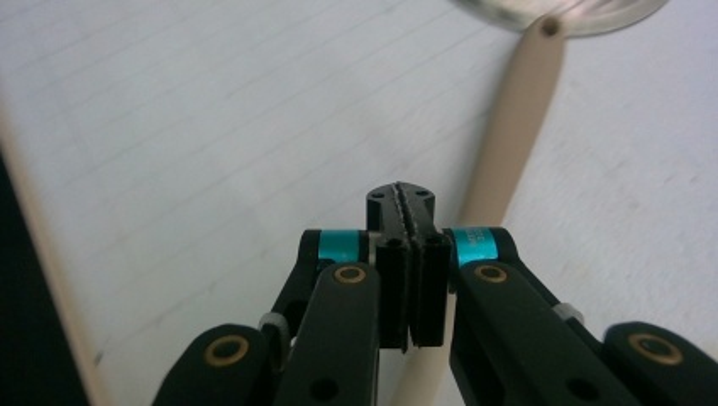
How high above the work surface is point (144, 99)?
0 millimeters.
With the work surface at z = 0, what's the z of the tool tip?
40 millimeters.
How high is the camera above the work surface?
148 millimeters.
